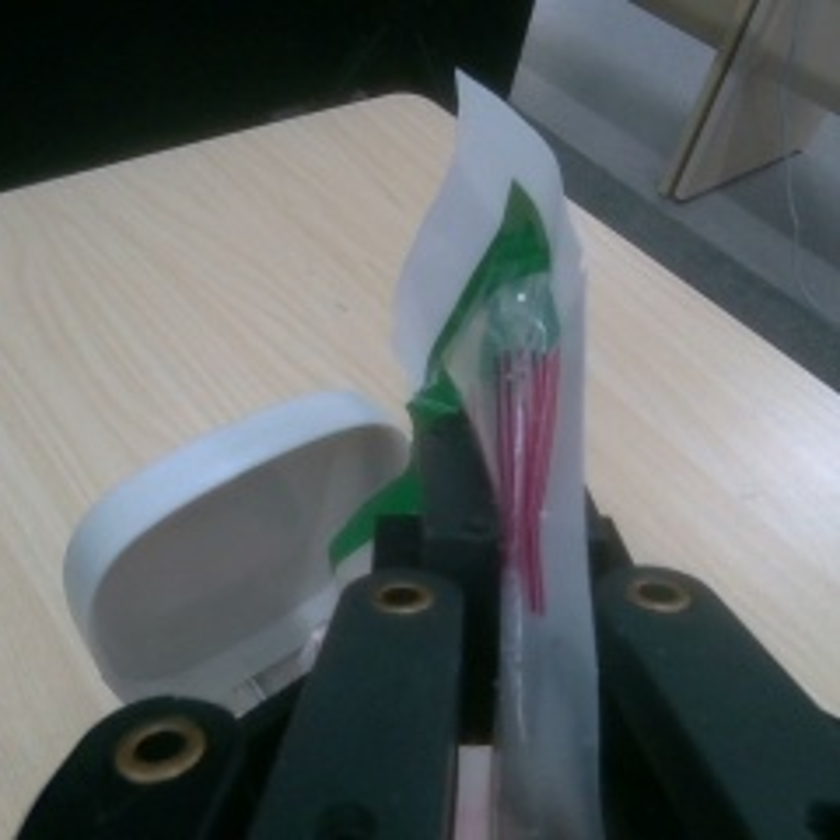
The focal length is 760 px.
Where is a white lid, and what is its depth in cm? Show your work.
Position in the image: (197, 582)
Edge pixels: (93, 651), (397, 432)
Span in pixels = sqrt((397 - 93)^2 + (651 - 432)^2) = 375 px
True span: about 7.0 cm
Distance = focal length * true span / span in pixels = 760 * 7.0 / 375 = 14.2 cm
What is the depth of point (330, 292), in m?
0.435
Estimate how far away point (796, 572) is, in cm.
35.4
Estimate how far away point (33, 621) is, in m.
0.290
